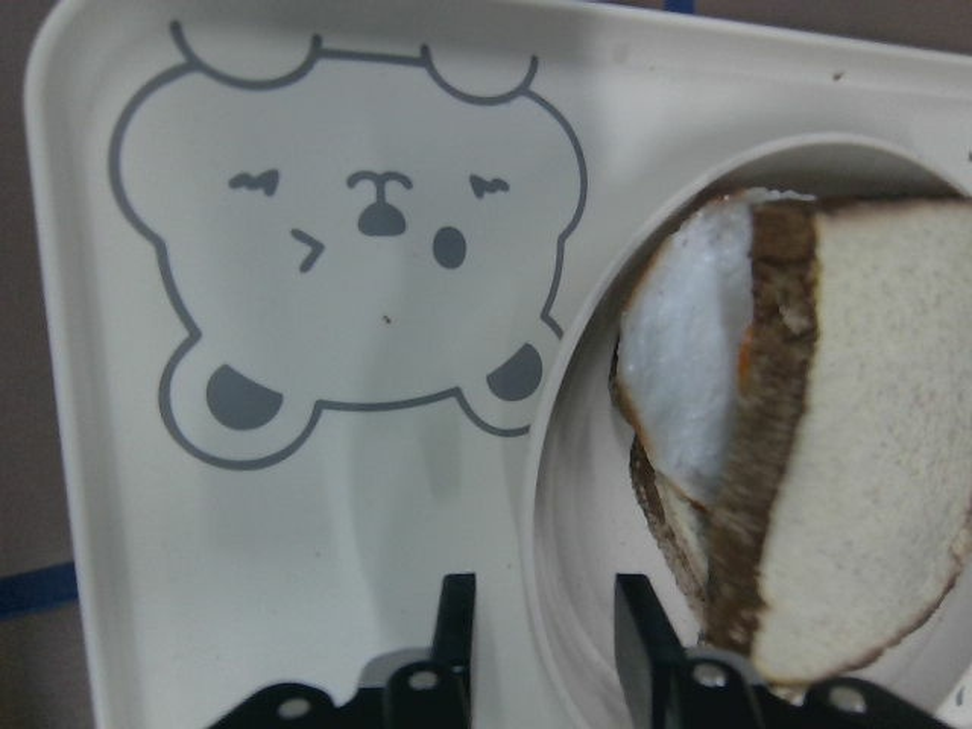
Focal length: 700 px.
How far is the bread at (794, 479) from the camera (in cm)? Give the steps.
Real span ≈ 12.9 cm
Opposite edges: (794, 201), (794, 684)
Span in pixels = 684 − 201 = 483 px
Depth = focal length × real span / span in pixels = 700 × 12.9 / 483 = 18.7 cm
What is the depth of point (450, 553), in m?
0.194
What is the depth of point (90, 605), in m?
0.159
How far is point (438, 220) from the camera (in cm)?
18.3
